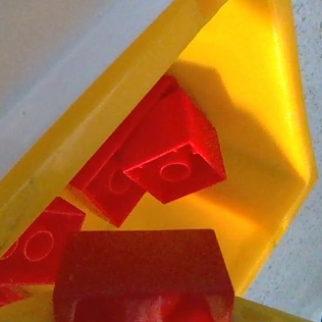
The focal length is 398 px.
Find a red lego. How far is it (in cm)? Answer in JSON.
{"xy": [146, 301], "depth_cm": 6.8}
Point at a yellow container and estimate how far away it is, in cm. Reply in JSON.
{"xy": [262, 56], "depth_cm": 12.8}
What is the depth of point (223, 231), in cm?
17.7
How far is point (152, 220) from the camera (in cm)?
19.6
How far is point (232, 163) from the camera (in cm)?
18.7
